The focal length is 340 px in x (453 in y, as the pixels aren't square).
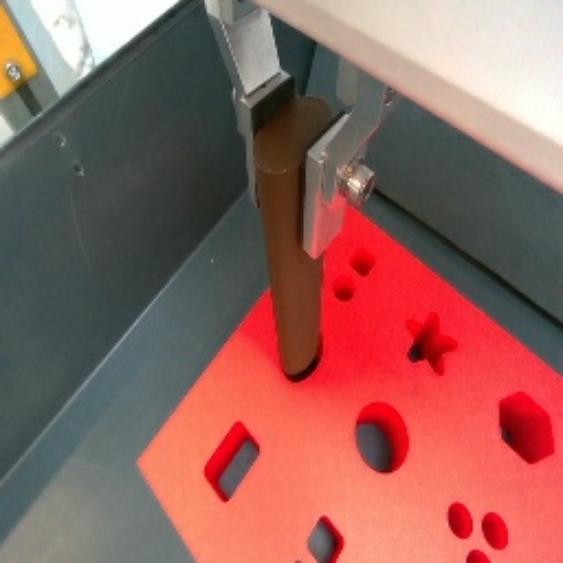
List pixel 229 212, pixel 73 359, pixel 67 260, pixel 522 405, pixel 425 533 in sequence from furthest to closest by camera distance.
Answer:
pixel 229 212, pixel 73 359, pixel 67 260, pixel 522 405, pixel 425 533

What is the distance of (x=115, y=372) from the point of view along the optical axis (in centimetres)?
31.4

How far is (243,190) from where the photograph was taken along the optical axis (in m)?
0.386

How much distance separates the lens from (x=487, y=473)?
0.219 m

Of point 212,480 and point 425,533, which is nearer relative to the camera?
point 425,533

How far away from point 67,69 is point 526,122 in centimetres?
32.1

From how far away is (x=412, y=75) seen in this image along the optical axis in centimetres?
7.2

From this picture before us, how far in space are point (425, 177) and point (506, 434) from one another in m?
0.186

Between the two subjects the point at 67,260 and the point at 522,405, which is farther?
the point at 67,260

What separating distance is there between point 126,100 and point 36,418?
0.214m

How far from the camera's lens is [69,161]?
9.85 inches

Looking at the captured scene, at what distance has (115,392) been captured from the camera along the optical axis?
0.306 meters

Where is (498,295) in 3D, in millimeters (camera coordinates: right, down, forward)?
(209, 10, 319)

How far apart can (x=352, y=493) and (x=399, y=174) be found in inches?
9.53

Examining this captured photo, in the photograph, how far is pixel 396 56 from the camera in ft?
0.236

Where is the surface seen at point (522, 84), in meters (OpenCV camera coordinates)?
(0.044, -0.026, 0.060)

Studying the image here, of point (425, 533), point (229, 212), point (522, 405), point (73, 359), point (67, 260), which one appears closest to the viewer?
point (425, 533)

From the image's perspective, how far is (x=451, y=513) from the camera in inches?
8.82

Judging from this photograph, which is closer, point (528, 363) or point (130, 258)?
point (528, 363)

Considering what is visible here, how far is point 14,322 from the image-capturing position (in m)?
0.256

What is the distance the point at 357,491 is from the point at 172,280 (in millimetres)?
227

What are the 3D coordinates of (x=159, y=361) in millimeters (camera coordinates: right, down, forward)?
(-107, 56, 315)

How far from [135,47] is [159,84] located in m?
0.028
